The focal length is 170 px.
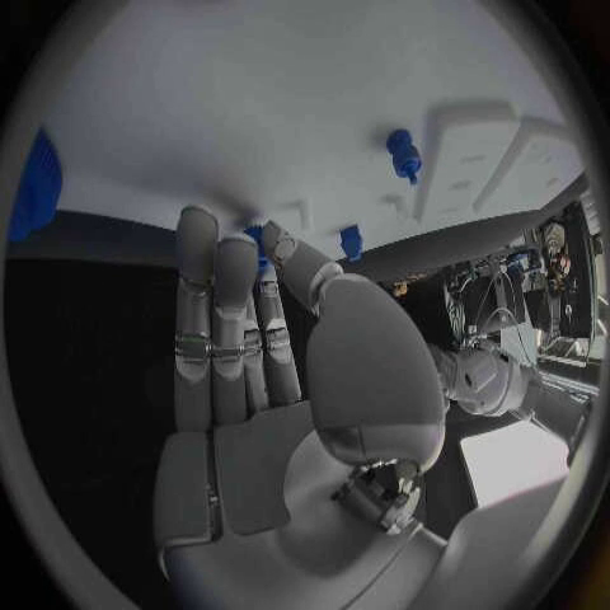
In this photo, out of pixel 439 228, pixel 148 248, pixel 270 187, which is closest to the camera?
pixel 270 187

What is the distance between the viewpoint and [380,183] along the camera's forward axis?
0.10 m

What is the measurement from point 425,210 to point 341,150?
0.10 metres

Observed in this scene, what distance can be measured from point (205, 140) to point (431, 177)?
12.1 centimetres

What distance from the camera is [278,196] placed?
0.327 ft

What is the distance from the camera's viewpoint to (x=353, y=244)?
0.484ft

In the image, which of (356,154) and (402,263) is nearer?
(356,154)

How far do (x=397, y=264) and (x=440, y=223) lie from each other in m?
0.23

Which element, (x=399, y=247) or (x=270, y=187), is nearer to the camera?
(x=270, y=187)

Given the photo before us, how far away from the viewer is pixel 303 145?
67 mm

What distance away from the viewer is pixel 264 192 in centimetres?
9.4

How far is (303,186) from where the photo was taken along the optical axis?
94 mm

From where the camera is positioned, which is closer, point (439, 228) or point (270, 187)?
point (270, 187)

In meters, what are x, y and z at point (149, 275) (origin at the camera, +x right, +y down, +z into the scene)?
(-0.375, -0.059, 0.329)

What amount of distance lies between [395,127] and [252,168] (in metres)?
0.07

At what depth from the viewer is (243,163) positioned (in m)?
0.07

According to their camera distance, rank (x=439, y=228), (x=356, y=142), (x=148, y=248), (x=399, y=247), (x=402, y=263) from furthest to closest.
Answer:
(x=402, y=263)
(x=399, y=247)
(x=439, y=228)
(x=148, y=248)
(x=356, y=142)

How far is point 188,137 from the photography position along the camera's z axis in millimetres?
49

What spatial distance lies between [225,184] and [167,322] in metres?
0.42

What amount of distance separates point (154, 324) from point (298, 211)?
42.4cm

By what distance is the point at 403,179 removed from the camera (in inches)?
3.54

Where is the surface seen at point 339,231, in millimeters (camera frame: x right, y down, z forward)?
(39, -57, 161)

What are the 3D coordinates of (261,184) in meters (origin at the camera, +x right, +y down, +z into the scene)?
(-0.022, -0.054, 0.087)
